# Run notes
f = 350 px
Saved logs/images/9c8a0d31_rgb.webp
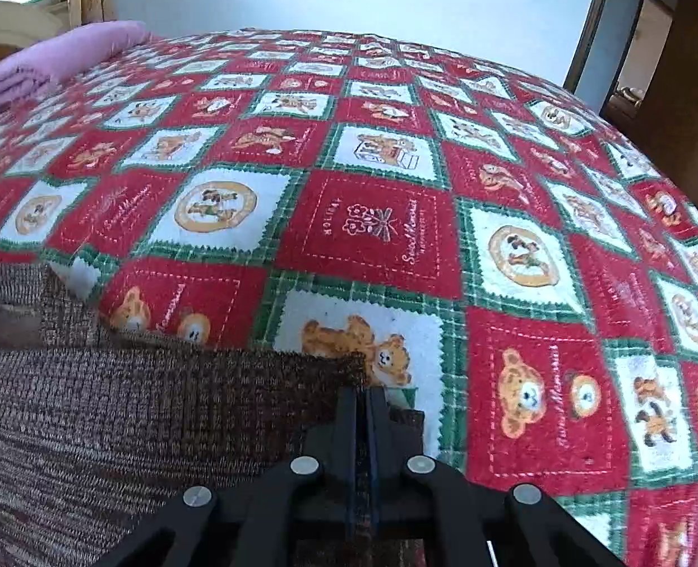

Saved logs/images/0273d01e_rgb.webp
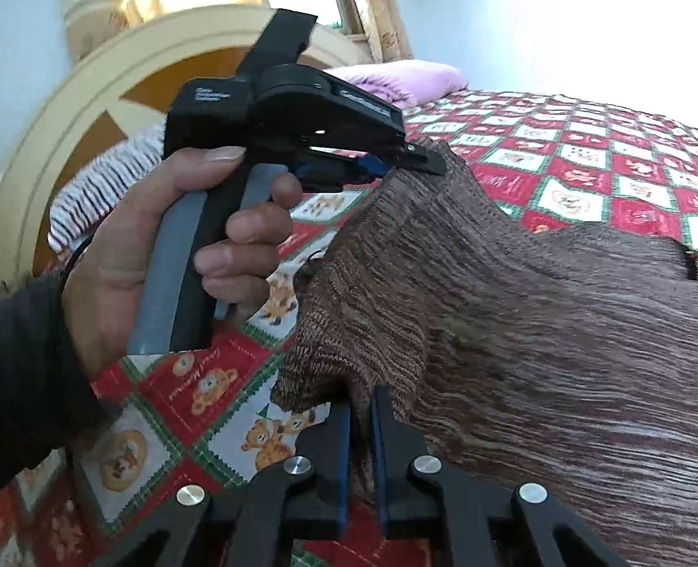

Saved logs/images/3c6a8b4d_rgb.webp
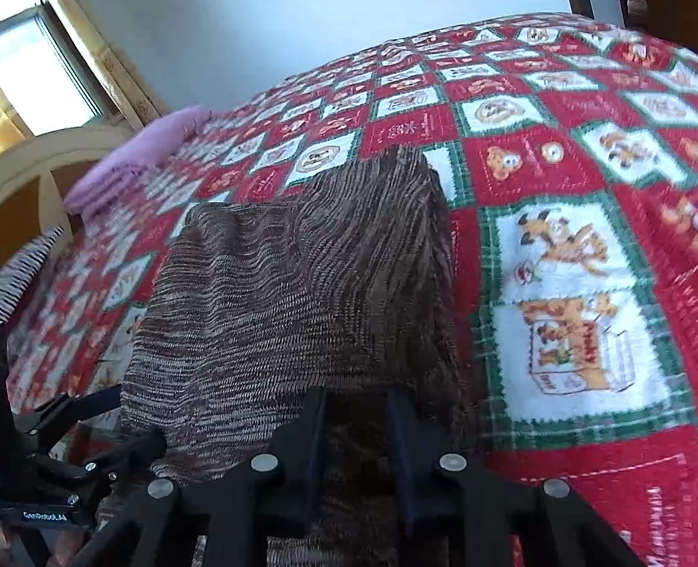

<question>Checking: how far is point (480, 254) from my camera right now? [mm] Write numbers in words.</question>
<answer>one hundred seventy-nine millimetres</answer>
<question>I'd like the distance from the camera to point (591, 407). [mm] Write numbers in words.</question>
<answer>one hundred millimetres</answer>
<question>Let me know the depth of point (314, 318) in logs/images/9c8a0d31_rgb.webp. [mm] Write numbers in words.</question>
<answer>one hundred fifty millimetres</answer>
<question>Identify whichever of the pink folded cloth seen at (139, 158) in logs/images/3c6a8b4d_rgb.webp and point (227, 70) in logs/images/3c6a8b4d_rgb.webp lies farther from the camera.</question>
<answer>point (227, 70) in logs/images/3c6a8b4d_rgb.webp</answer>
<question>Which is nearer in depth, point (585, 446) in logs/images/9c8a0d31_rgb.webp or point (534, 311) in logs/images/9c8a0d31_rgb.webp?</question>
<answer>point (585, 446) in logs/images/9c8a0d31_rgb.webp</answer>
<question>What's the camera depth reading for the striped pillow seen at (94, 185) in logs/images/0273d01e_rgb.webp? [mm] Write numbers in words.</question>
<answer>four hundred eighty-one millimetres</answer>
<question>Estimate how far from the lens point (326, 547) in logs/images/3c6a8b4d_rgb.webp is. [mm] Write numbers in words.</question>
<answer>ninety millimetres</answer>
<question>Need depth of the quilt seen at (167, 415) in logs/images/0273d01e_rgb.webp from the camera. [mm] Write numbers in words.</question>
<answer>two hundred five millimetres</answer>
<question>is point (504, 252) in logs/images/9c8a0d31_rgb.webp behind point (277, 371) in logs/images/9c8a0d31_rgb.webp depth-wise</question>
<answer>yep</answer>
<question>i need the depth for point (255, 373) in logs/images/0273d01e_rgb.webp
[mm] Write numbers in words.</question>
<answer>two hundred nineteen millimetres</answer>
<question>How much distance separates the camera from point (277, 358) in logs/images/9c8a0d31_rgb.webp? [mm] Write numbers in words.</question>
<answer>one hundred nineteen millimetres</answer>
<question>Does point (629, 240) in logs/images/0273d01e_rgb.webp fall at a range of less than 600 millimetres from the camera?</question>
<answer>yep</answer>
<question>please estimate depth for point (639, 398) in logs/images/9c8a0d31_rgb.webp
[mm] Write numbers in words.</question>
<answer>one hundred thirty-seven millimetres</answer>
